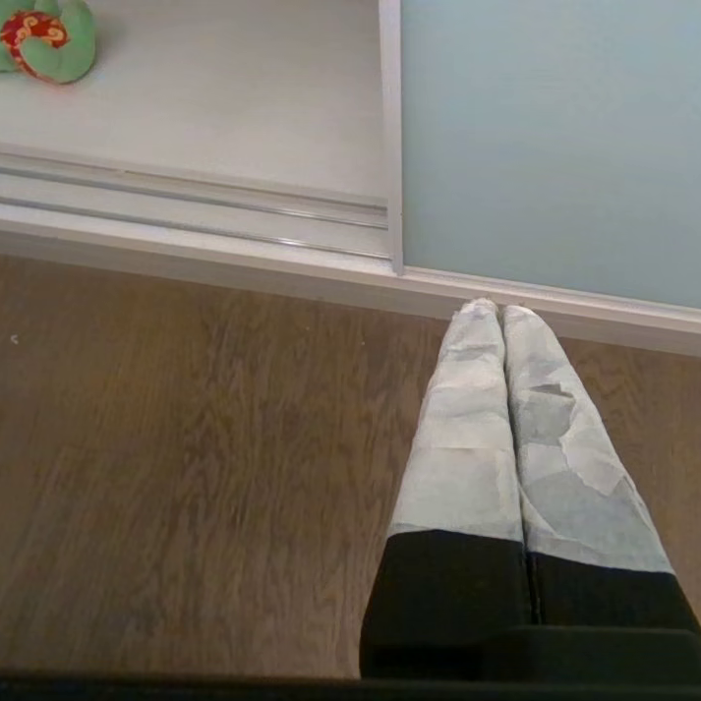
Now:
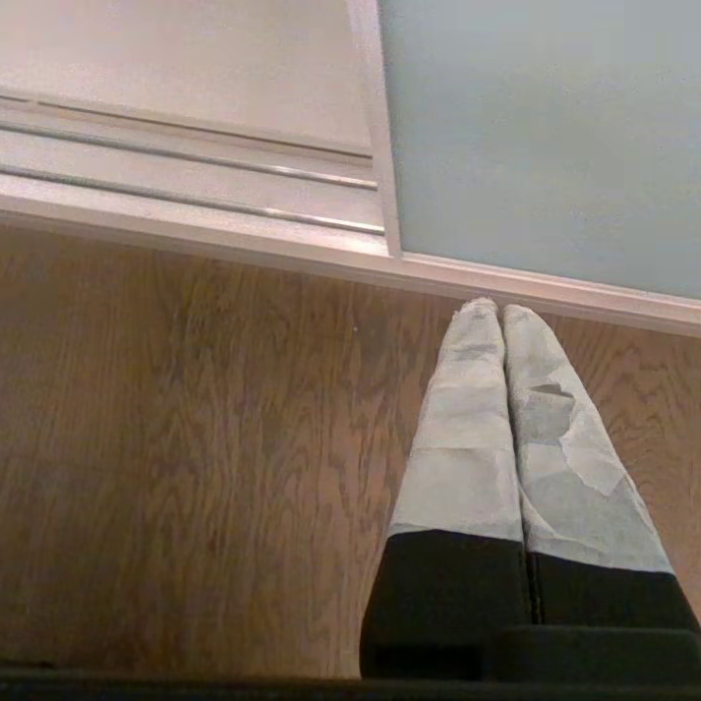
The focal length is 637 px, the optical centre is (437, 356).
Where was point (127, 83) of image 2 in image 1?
[195, 155]
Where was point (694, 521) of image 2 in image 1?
[658, 498]
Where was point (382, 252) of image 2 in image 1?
[388, 272]
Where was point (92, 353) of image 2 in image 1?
[142, 361]
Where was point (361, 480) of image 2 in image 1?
[366, 464]
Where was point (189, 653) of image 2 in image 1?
[205, 620]
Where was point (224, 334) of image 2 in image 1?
[254, 347]
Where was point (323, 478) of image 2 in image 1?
[334, 462]
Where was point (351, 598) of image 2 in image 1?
[356, 568]
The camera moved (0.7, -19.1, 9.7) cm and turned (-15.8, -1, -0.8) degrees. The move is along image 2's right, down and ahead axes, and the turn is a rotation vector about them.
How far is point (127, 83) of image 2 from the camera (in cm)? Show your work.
Match in image 1: (195, 155)
Lens distortion: small
With the camera's turn undone = (195, 155) rotated by (15.8, 1, 0.8) degrees = (179, -64)
Shift in y = -64 - 83 = -147 px
Pixels from centre = -64 - 356 = -420 px
Depth = (focal length · move down - pixels from centre · move ahead) / shift = (637 · (-19.1) - (-420) · 9.7) / (-147) = (-12166.7 - (-4074)) / (-147) = -8092.7 / (-147) = 55.1 cm
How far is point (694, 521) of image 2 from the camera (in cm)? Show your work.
Match in image 1: (658, 498)
Lens distortion: small
With the camera's turn undone = (658, 498) rotated by (15.8, 1, 0.8) degrees = (665, 323)
Shift in y = 323 - 521 = -198 px
Pixels from centre = 323 - 356 = -33 px
Depth = (focal length · move down - pixels from centre · move ahead) / shift = (637 · (-19.1) - (-33) · 9.7) / (-198) = (-12166.7 - (-320.1)) / (-198) = -11846.6 / (-198) = 59.8 cm
